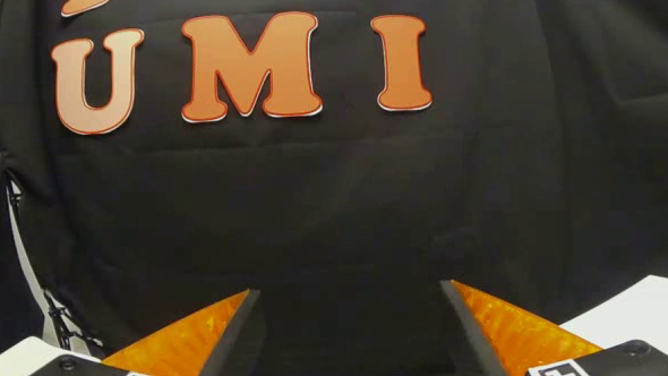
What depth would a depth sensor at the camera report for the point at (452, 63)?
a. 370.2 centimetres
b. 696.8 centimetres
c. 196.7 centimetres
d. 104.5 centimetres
d. 104.5 centimetres

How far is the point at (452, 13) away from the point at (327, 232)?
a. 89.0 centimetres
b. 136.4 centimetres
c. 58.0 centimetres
a. 89.0 centimetres

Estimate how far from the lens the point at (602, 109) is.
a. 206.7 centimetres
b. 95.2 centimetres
b. 95.2 centimetres

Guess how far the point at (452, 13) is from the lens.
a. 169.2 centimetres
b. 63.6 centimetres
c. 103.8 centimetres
c. 103.8 centimetres

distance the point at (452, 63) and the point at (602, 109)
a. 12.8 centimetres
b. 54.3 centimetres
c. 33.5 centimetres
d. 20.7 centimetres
b. 54.3 centimetres

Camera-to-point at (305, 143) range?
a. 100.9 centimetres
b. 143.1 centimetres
a. 100.9 centimetres

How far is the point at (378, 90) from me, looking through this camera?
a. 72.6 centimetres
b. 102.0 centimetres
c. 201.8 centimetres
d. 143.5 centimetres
b. 102.0 centimetres

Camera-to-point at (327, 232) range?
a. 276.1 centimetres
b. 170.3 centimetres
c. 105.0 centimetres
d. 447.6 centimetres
c. 105.0 centimetres

